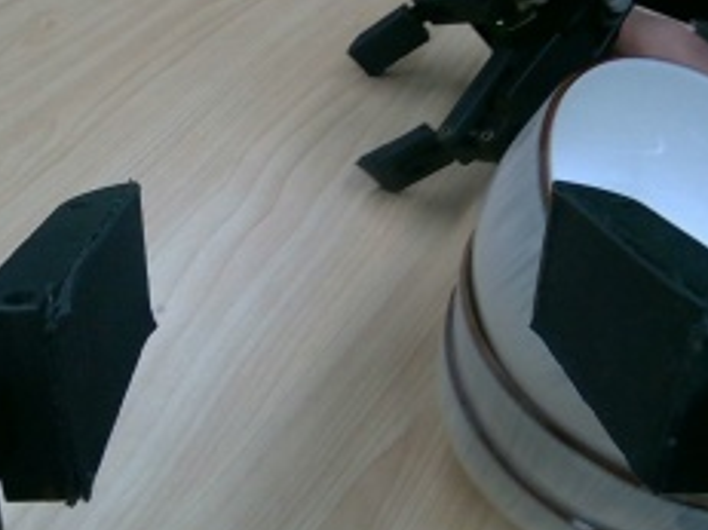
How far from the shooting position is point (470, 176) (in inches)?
13.32

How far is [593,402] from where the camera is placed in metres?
0.097

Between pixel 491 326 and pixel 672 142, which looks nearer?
pixel 491 326

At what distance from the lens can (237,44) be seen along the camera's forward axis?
38.3 centimetres

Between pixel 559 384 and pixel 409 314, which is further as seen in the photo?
pixel 409 314

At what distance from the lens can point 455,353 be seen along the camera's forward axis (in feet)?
0.667

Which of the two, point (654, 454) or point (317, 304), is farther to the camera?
point (317, 304)

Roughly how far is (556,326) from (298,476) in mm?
161

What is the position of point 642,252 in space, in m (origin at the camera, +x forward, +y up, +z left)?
(0.087, 0.002, -0.037)

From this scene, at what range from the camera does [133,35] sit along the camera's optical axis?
38.0 centimetres

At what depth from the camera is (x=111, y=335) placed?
9.0cm

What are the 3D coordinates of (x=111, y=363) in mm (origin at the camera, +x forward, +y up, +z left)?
(90, -14, 34)

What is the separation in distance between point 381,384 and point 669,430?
18.9 cm

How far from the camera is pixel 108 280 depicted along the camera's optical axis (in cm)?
8.9

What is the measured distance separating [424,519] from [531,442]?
0.259 feet

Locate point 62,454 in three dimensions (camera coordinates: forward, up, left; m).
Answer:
(0.077, -0.023, 0.035)

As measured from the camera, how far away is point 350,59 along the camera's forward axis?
384mm

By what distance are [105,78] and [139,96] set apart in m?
0.025

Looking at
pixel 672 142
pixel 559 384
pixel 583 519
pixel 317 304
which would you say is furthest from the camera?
pixel 317 304

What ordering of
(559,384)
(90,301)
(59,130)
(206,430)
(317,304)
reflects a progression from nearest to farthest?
(90,301)
(559,384)
(206,430)
(317,304)
(59,130)

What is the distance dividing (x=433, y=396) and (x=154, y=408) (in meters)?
0.109

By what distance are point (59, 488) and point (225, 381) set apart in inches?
7.24

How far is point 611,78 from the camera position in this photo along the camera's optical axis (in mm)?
194
